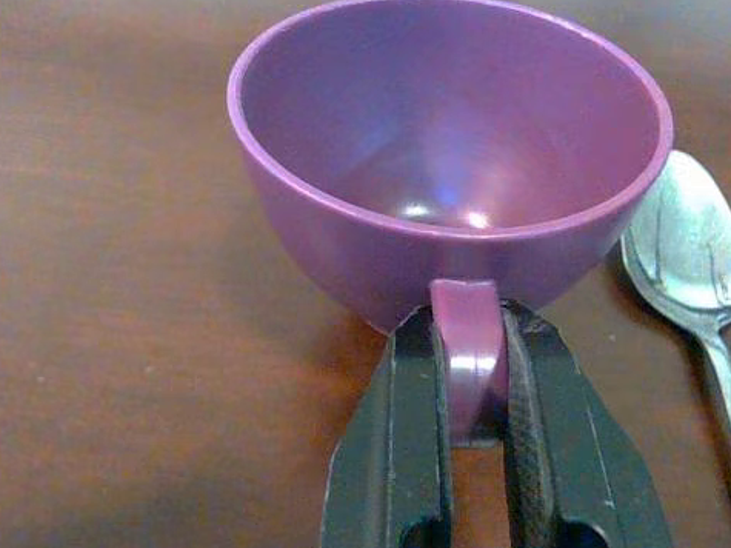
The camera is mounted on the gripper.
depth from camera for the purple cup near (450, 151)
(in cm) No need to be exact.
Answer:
20 centimeters
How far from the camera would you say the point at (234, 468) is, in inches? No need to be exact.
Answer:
7 inches
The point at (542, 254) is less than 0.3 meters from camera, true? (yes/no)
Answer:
yes
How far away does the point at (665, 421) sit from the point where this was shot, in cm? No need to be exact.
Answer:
18 centimeters
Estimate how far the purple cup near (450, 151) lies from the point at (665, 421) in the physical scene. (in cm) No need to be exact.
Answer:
10 centimeters
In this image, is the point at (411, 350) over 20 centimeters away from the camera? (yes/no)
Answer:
no
